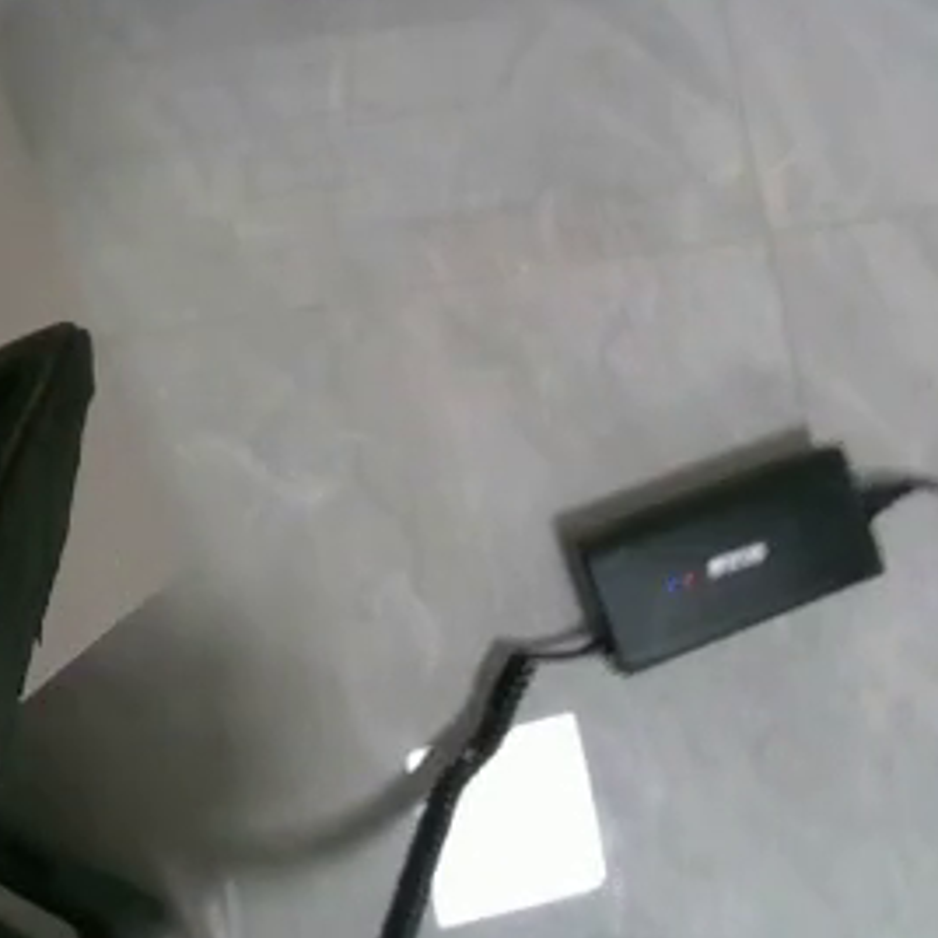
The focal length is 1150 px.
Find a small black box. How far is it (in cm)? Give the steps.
Pixel: (750, 547)
Edge pixels: (589, 609), (860, 504)
Apparent size = √((860 - 589)² + (609 - 504)²) = 291 px
Real size ≈ 20.3 cm
Depth = focal length × real size / apparent size = 1150 × 20.3 / 291 = 80.2 cm
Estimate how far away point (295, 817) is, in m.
0.766
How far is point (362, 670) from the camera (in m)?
0.778
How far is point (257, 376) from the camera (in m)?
0.782
